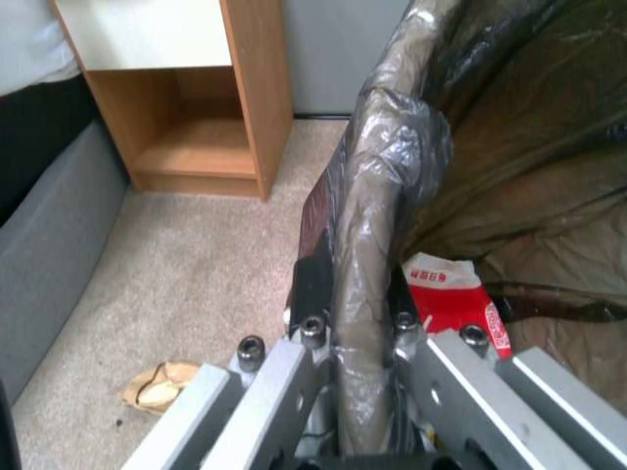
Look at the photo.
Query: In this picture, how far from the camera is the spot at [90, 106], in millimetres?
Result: around 801 millimetres
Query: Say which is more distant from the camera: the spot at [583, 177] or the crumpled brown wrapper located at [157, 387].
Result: the crumpled brown wrapper located at [157, 387]
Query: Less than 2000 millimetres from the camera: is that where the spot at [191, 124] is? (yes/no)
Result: yes
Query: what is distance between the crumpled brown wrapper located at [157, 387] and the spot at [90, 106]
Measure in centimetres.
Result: around 58.5 centimetres
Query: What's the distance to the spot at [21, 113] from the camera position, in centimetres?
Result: around 63.8 centimetres
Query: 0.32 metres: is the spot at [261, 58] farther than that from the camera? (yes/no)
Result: yes
